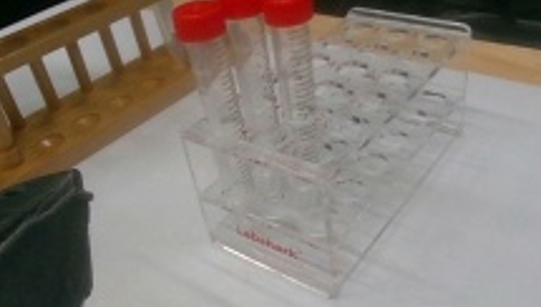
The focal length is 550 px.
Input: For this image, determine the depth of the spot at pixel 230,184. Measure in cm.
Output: The spot at pixel 230,184 sits about 26.1 cm away.
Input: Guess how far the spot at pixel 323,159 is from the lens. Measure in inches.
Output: Depth: 9.0 in.
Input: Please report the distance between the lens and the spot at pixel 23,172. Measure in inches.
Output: Roughly 13.8 in.
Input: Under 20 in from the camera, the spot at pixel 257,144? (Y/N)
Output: Y
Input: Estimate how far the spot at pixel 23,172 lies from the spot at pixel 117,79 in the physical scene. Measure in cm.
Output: 12.1 cm
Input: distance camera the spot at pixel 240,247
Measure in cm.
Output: 28.2 cm.
